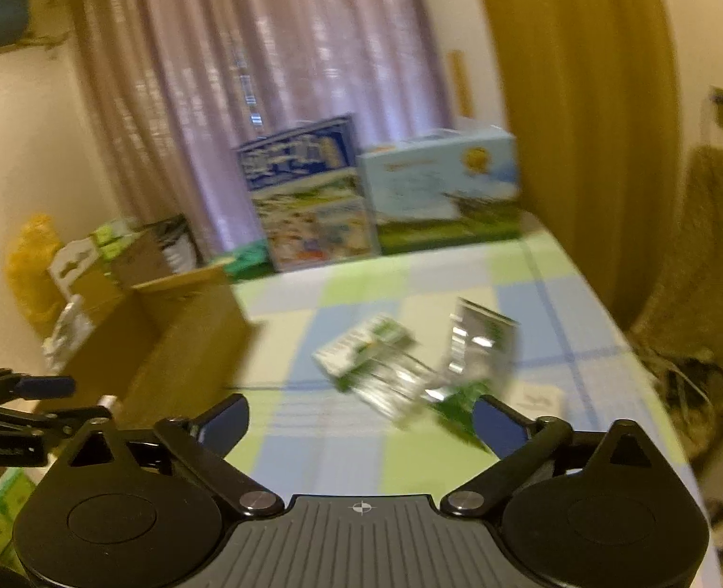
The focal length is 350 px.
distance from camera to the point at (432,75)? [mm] 1304
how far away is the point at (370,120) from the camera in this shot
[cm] 144.9
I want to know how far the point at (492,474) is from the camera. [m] 0.063
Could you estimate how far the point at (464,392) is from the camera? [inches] 12.7
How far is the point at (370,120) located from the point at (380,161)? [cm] 101.1
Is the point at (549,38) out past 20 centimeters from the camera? Yes
